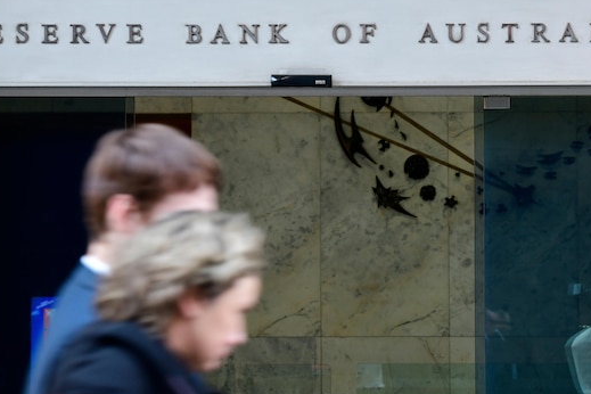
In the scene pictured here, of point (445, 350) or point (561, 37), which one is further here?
point (445, 350)

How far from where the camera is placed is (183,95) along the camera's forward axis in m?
14.4

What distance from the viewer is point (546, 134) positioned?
48.5 ft

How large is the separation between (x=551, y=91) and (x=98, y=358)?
35.3ft

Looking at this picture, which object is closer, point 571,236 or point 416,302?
point 571,236

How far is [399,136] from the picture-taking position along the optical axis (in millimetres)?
17416

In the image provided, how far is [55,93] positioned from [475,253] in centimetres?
298

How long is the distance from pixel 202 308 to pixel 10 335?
1098 centimetres

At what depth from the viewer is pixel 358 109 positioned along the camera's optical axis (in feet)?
54.8

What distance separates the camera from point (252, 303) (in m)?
4.02

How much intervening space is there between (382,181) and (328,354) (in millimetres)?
1178

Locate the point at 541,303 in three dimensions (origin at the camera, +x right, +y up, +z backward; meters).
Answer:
(1.33, -0.57, -14.98)

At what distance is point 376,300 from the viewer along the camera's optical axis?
17.9 metres

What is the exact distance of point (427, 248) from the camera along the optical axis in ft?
57.9

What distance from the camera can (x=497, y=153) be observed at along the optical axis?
49.5 feet

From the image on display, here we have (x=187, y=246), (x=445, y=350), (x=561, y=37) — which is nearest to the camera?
(x=187, y=246)

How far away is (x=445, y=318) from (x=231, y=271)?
13364 millimetres

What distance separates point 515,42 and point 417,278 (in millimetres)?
3871

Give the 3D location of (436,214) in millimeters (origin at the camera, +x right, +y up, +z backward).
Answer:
(884, -110, -17381)

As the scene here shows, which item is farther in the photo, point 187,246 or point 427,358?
point 427,358

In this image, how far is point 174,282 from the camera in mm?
3805

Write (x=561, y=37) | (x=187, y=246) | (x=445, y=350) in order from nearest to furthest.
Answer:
1. (x=187, y=246)
2. (x=561, y=37)
3. (x=445, y=350)

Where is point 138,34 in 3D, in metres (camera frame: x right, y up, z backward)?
(-0.80, 0.83, -14.18)
